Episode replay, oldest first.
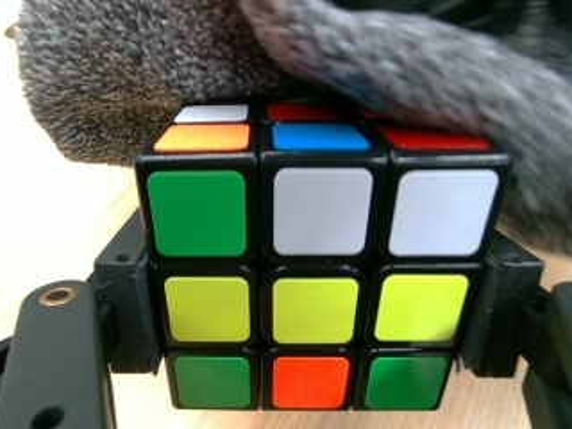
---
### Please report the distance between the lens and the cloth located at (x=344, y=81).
7.0 cm

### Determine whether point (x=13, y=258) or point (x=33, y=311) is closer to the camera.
Point (x=33, y=311)

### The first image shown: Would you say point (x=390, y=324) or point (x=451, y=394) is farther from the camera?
Point (x=451, y=394)

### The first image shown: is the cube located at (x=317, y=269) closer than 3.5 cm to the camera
No

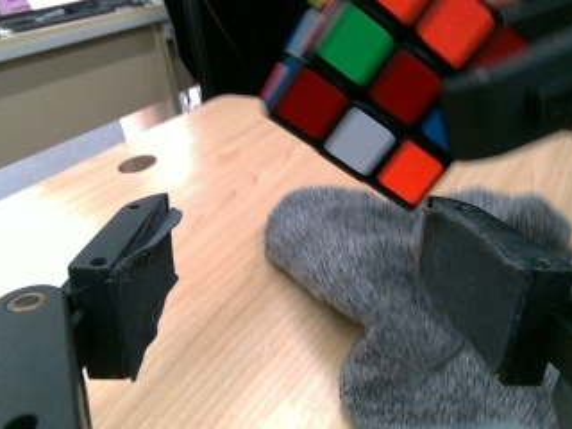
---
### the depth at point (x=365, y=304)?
20.8 cm

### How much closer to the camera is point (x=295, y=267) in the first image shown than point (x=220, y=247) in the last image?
24.1 cm

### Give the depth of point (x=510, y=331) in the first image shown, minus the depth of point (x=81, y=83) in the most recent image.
-142.0 cm

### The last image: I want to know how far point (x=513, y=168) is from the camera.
37.5 cm

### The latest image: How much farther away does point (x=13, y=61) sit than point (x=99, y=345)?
121.3 cm

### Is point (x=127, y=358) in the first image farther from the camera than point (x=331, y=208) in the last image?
No

